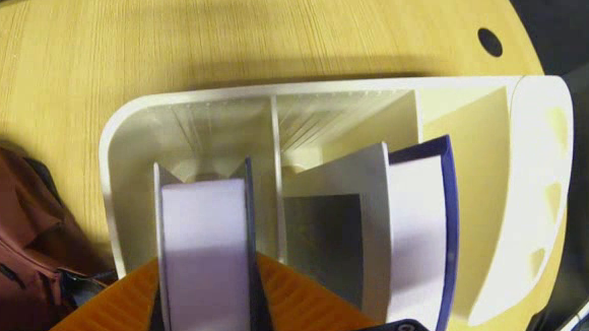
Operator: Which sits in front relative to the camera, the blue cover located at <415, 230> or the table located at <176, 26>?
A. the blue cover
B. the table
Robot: A. the blue cover
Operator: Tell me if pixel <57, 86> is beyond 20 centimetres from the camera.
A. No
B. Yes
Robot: B. Yes
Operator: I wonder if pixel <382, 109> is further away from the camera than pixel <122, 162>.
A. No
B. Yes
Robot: B. Yes
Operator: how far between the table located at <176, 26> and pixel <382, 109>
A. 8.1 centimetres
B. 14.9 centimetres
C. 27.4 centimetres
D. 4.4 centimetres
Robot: C. 27.4 centimetres
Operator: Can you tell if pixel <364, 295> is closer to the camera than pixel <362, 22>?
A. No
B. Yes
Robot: B. Yes
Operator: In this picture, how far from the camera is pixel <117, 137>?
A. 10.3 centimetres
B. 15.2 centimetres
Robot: B. 15.2 centimetres
